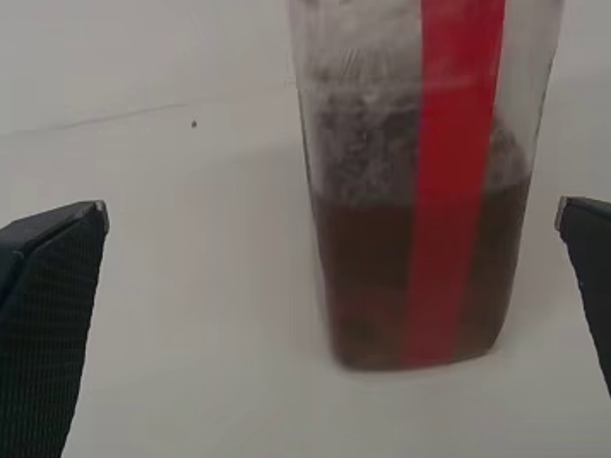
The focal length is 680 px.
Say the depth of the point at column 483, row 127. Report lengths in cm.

12.2 cm

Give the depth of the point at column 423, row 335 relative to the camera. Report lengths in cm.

15.5 cm

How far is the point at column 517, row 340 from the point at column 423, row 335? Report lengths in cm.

2.7 cm

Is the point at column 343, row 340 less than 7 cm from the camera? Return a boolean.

False

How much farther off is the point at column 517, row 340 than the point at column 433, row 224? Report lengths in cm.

3.1 cm

